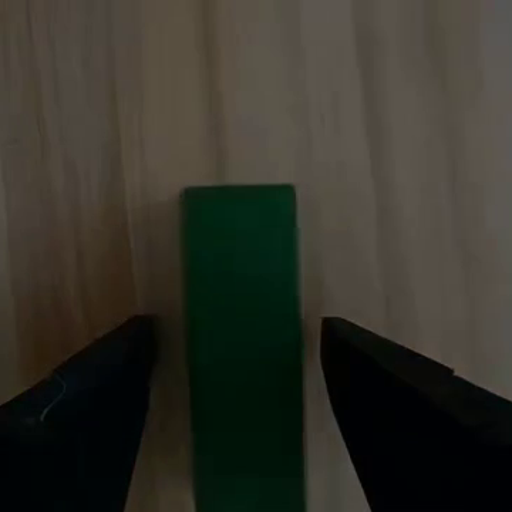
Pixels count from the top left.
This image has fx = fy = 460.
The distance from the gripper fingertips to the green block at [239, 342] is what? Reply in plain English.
Distance from the fingertips to the green block at [239, 342]: 1.6 centimeters.

